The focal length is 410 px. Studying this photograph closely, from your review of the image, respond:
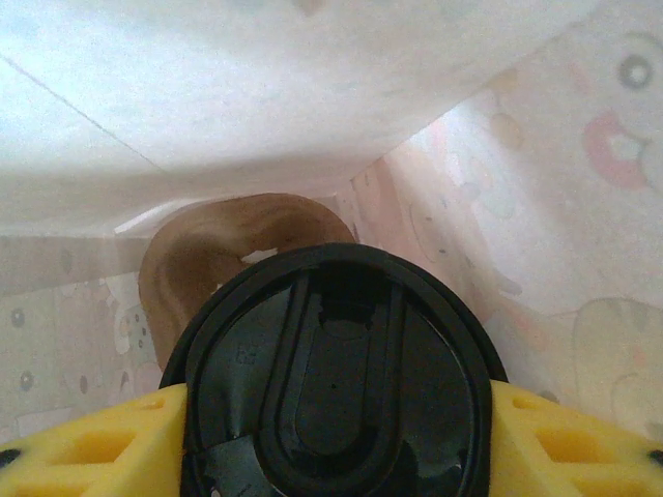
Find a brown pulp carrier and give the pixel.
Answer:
(207, 259)

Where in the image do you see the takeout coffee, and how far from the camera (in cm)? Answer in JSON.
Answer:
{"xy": [332, 383], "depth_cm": 8.2}

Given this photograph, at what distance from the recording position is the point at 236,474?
77mm

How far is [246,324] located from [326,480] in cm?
3.4

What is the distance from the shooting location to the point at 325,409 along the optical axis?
0.264 feet

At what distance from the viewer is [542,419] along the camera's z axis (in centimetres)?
7.4

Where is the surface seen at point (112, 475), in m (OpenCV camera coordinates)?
(-0.033, 0.033, 0.060)

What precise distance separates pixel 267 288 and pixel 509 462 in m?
0.057

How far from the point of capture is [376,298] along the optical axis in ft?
0.292

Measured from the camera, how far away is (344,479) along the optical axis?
76 millimetres

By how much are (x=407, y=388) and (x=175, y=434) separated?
4.7cm

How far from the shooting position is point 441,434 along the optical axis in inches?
3.17

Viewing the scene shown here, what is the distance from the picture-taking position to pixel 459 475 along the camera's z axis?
7.8 centimetres

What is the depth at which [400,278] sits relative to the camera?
3.43 inches

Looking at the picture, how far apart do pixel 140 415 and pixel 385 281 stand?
5.5 cm

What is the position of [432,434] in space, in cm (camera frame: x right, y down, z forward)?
(2.0, 3.6, 8.1)
